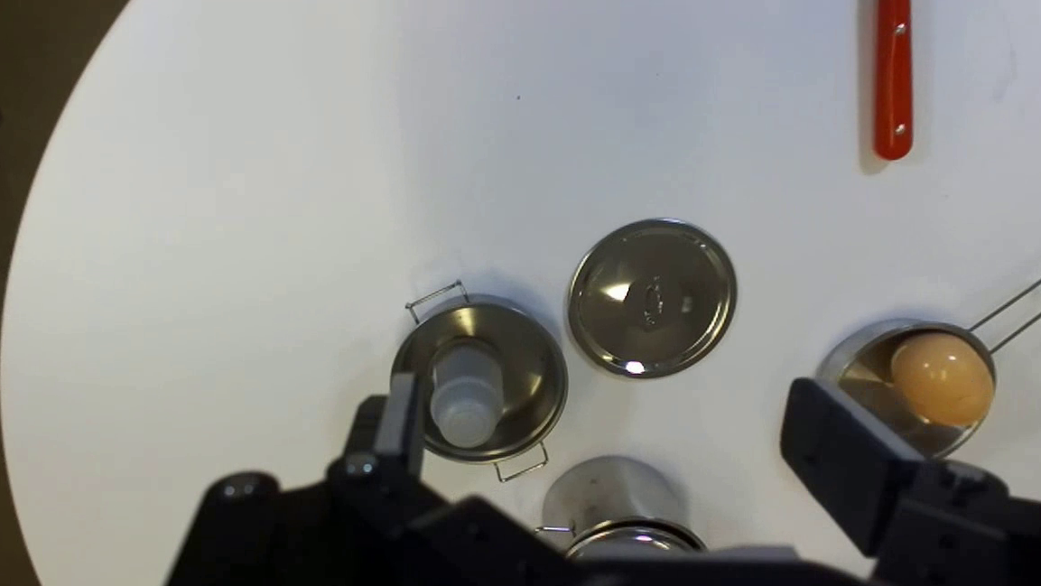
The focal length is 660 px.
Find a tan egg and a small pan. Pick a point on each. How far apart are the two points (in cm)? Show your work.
Tan egg: at (943, 379), depth ≈ 36.8 cm
Small pan: at (875, 372), depth ≈ 39.1 cm
Gap in the image plane ≈ 2.5 cm
Depth gap = 39.1 - 36.8 = 2.3 cm
Distance = sqrt(gap in the image plane^2 + depth gap^2) = sqrt(2.5^2 + 2.3^2) = 3.4 cm
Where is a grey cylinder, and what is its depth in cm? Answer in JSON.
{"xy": [469, 403], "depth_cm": 33.1}
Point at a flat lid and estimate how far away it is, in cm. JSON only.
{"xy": [655, 293], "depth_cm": 38.8}
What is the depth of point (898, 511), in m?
0.098
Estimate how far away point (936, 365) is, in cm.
37.0
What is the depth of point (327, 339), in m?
0.399
